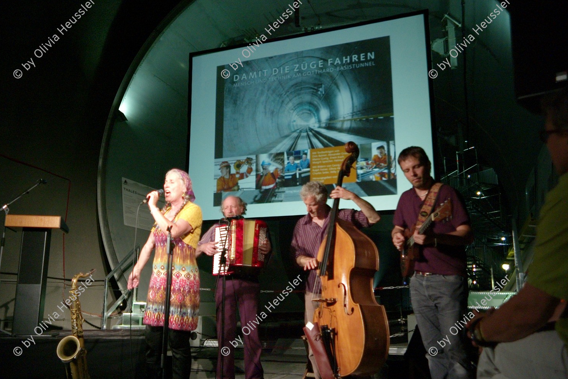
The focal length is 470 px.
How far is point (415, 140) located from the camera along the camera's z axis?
5106 mm

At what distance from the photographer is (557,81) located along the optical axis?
2.12 m

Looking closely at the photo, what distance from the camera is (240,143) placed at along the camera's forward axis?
5956 millimetres

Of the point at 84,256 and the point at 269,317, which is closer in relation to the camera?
the point at 84,256

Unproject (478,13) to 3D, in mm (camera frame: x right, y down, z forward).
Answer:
(2364, -2147, 5766)

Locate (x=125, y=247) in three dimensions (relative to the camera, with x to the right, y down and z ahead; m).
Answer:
(-2.31, 0.85, 6.77)

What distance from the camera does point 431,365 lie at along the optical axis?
3.02m

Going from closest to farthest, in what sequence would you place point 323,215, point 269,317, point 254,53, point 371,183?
point 323,215
point 371,183
point 254,53
point 269,317

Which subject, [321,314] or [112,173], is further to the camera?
[112,173]

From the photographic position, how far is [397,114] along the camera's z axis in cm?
528

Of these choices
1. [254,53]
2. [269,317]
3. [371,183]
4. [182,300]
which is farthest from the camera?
[269,317]

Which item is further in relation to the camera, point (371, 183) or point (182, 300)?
point (371, 183)

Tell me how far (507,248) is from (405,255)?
7.98m

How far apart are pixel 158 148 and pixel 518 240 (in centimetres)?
541

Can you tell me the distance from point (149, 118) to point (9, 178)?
8.60 ft

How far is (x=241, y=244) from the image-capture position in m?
4.16

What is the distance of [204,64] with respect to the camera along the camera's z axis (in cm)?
629

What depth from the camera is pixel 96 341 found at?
169 inches

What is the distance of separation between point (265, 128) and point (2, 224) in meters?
3.23

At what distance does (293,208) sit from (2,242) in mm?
3155

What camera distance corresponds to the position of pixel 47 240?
468 centimetres

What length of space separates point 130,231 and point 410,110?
4.34 meters

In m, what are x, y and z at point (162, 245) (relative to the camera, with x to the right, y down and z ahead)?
(-0.90, 0.42, 3.43)
